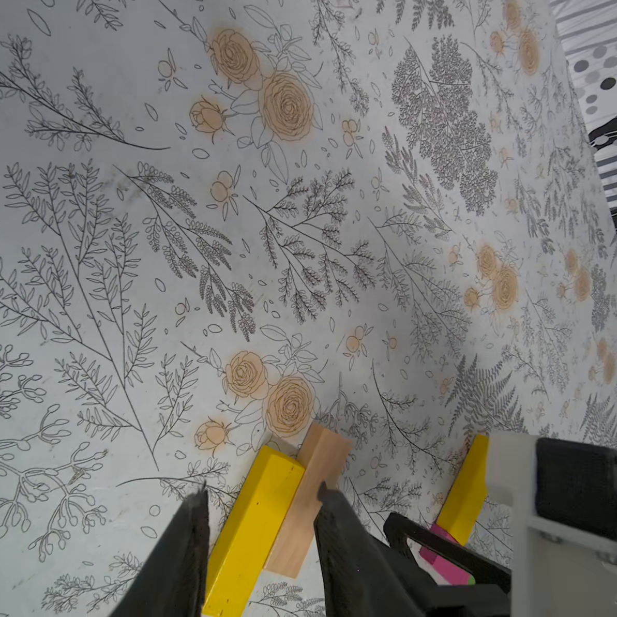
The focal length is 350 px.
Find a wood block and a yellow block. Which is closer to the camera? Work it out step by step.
Wood block: at (323, 452), depth ≈ 23.4 cm
Yellow block: at (244, 544), depth ≈ 21.0 cm
Compare the depths: 21.0 < 23.4
Closer to the camera: yellow block
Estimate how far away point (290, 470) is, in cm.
22.3
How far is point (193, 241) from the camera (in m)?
0.199
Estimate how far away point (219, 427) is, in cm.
21.3
